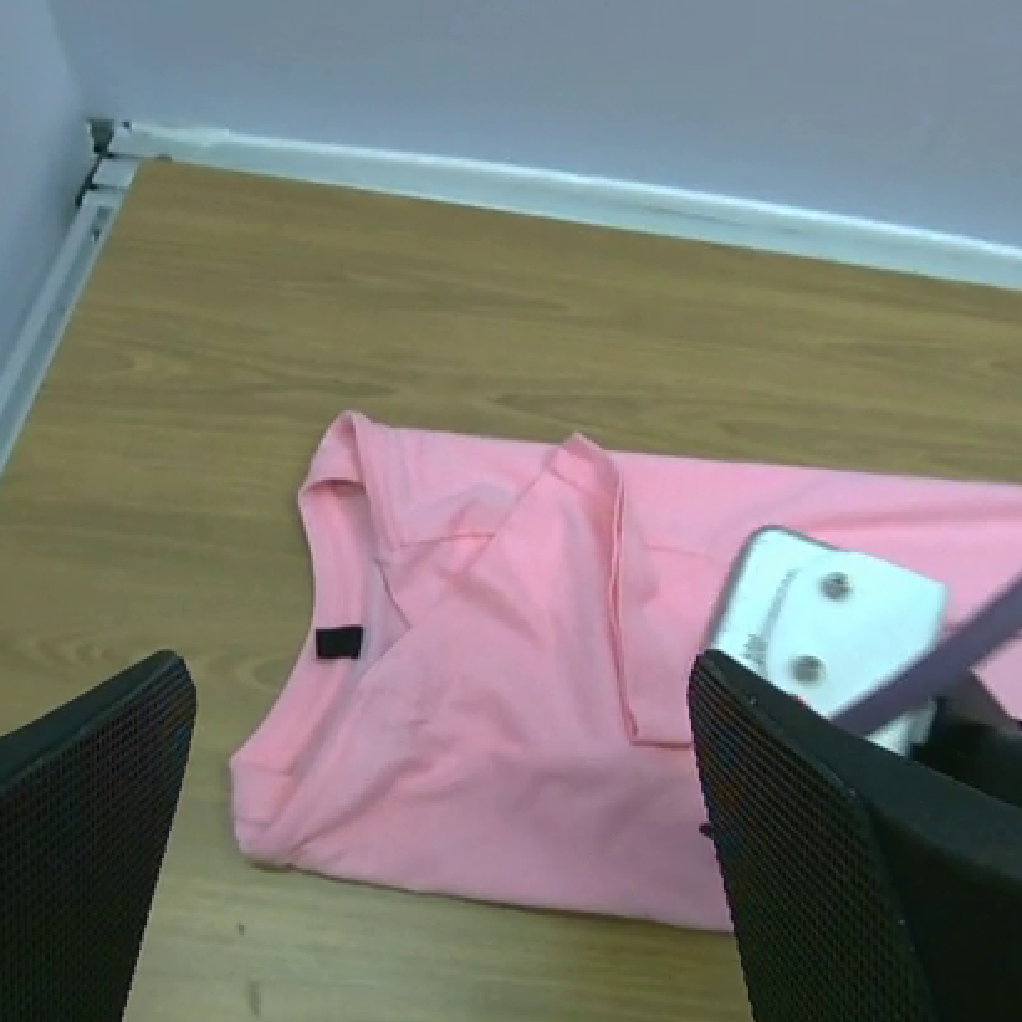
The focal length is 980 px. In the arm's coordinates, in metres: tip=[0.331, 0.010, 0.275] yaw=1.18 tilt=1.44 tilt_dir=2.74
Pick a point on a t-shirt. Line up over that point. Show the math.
T-shirt: pixel (471, 742)
Where the gripper would land: (402, 956)
Gap right in the picture ≈ 0.026 m
Gap up in the picture ≈ 0.084 m
Picture right, in the arm's axes = (cos(yaw), sin(yaw)) = (cos(1.18), sin(1.18)) = (0.381, 0.925)
Picture up, in the arm's axes = (-sin(yaw), cos(yaw)) = (-0.925, 0.381)
Move = gap right × picture right + gap up × picture up = 0.026 × (0.381, 0.925) + 0.084 × (-0.925, 0.381) = (-0.068, 0.056) m
Goal = tip + move = (0.331, 0.010) + (-0.068, 0.056) = (0.263, 0.066) m
Distance to move = √((-0.068)² + 0.056²) = 0.088 m
Lined up already (within 0.02 m)? 0.088 ≥ 0.02, so no
